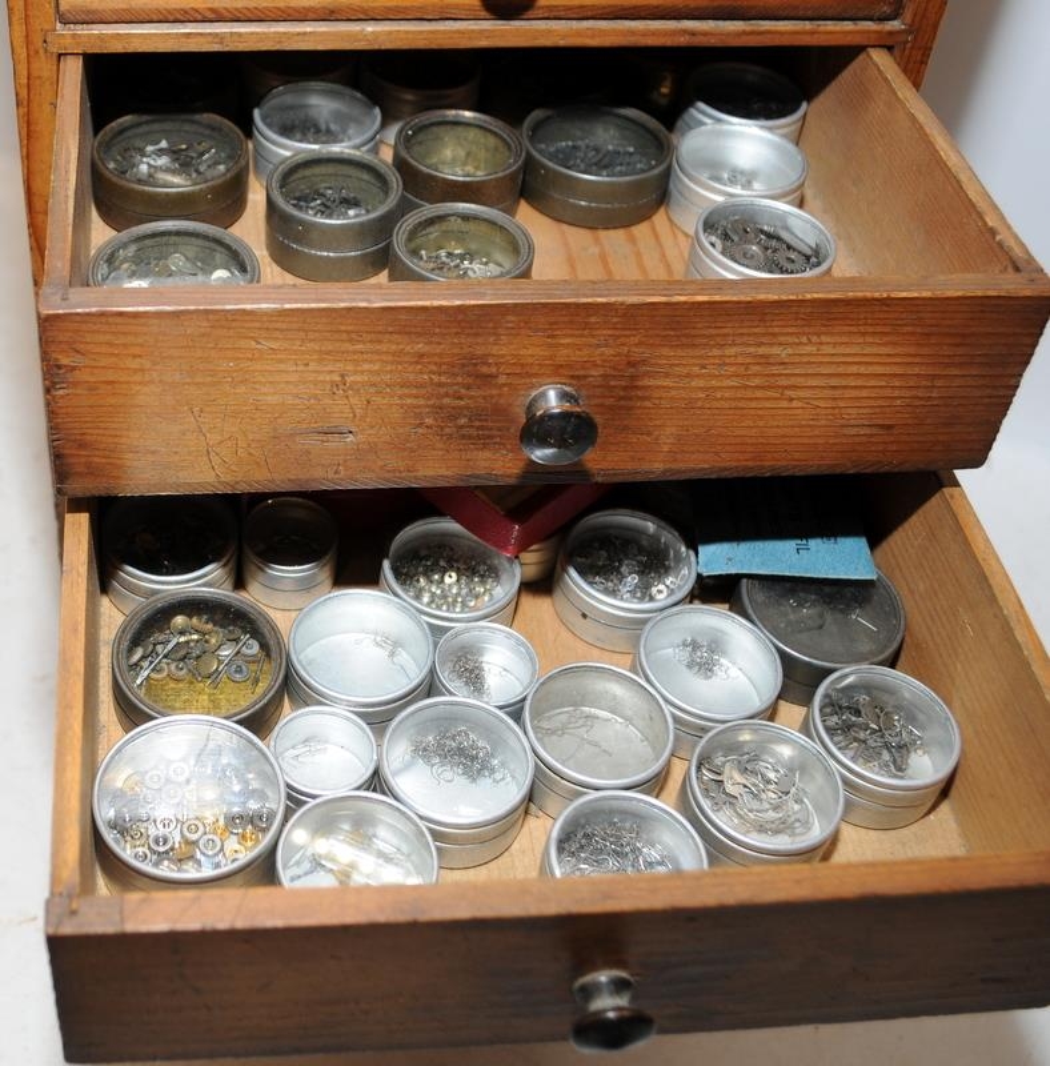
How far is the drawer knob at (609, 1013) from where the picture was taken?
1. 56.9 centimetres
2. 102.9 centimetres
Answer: 1
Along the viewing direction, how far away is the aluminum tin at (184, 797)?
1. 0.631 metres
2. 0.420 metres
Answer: 1
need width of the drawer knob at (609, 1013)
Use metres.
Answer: 0.019 metres
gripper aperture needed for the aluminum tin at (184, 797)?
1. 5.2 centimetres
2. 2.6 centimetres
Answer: 1
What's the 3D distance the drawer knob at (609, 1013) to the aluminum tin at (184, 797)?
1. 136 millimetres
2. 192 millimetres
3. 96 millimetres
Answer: 1
